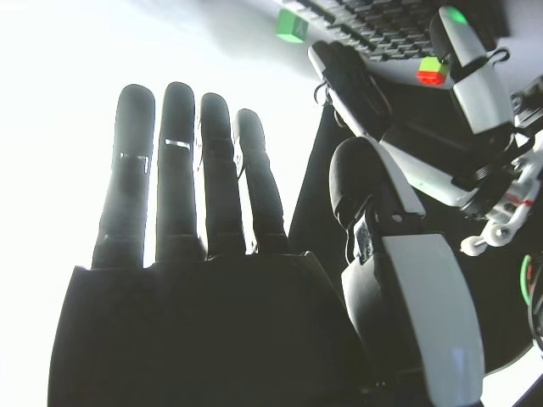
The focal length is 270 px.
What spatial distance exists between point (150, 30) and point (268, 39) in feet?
0.596

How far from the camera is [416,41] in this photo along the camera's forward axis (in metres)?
0.270

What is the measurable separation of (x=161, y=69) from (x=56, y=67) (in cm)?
11.8

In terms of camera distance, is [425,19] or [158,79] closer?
[425,19]

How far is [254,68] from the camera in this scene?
430mm

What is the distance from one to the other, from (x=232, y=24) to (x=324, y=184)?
1.225 ft

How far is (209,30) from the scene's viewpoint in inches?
14.18

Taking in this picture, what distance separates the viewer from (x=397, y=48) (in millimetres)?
294

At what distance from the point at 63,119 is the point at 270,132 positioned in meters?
0.322

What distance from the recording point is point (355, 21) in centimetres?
24.5

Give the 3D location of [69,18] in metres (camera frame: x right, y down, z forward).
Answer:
(-0.219, -0.216, 0.271)

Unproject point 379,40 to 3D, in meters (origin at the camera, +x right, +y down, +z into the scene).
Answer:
(0.114, -0.191, 0.280)

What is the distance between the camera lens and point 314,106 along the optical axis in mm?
550

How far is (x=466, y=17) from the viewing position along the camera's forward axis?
208mm

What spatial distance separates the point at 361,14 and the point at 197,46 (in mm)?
232

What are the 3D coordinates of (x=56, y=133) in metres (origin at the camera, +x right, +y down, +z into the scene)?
(-0.261, -0.102, 0.312)

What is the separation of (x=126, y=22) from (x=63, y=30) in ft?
0.224

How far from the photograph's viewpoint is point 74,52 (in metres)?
0.288

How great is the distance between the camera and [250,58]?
1.371 feet

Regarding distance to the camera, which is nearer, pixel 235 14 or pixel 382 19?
pixel 382 19

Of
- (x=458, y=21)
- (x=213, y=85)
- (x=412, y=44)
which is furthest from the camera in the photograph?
(x=213, y=85)

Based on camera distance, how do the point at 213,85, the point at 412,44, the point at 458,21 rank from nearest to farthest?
1. the point at 458,21
2. the point at 412,44
3. the point at 213,85

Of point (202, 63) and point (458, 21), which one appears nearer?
point (458, 21)
